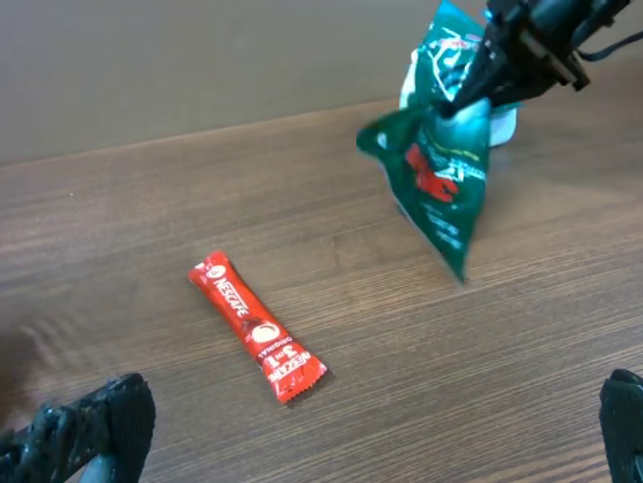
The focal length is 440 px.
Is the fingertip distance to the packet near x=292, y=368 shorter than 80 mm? No.
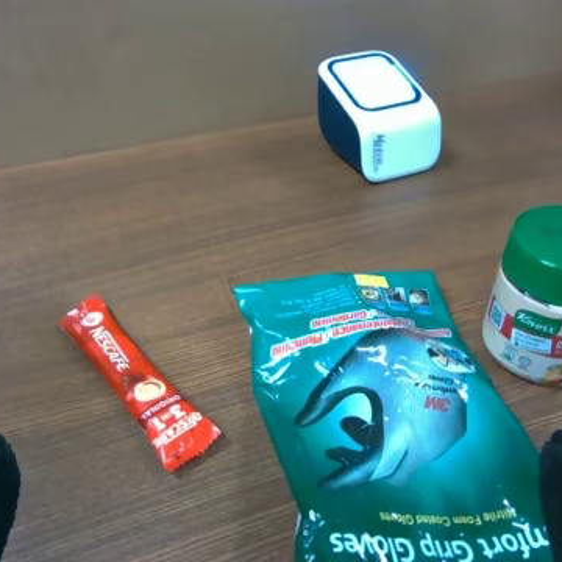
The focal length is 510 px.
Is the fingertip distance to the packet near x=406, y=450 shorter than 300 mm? Yes.
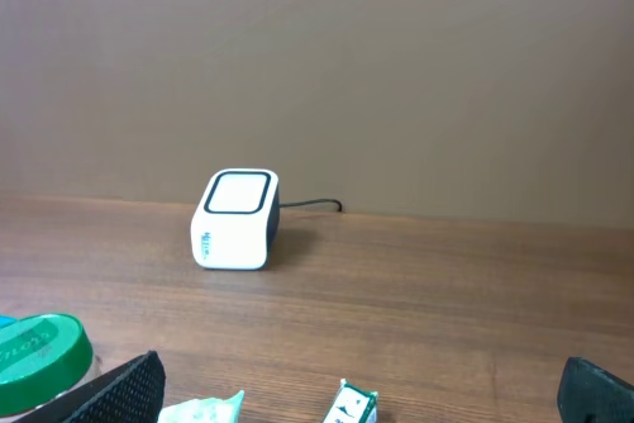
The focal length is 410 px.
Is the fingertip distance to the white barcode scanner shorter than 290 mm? No.
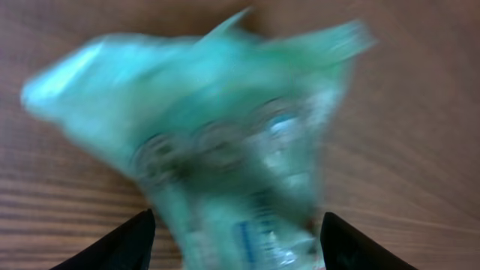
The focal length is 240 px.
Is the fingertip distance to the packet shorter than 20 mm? No.
